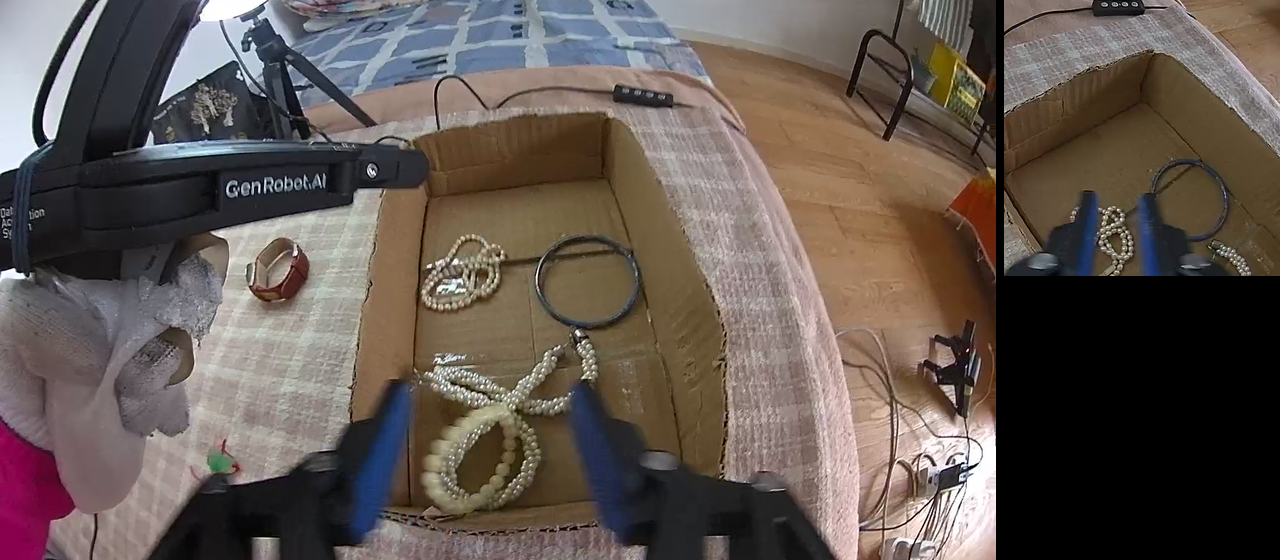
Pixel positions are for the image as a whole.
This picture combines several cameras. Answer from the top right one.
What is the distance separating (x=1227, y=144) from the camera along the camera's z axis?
25.1 cm

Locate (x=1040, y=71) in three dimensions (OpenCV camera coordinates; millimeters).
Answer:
(-102, -66, 294)

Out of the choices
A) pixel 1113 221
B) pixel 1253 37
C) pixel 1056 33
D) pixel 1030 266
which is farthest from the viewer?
pixel 1253 37

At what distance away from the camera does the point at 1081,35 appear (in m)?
0.335

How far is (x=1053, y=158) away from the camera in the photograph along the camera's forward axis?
9.58 inches

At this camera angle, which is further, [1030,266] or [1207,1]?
[1207,1]

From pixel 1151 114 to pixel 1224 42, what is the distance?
0.795 metres

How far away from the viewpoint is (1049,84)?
0.289 metres

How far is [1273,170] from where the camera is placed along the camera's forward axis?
23.0 centimetres

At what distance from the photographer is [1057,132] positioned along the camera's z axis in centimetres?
23.9

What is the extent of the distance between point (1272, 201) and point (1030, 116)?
201mm

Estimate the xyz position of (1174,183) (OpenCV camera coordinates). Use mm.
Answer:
(28, 38, 259)

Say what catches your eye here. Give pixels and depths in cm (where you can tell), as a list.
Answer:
- controller (1117, 6): 37.4 cm
- pearl necklace (1111, 248)

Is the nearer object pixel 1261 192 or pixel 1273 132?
pixel 1261 192

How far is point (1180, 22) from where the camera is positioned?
1.255 ft

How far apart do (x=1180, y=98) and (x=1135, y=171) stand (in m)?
0.074

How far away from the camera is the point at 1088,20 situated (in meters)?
0.360

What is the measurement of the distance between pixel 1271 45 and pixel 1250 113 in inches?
33.83
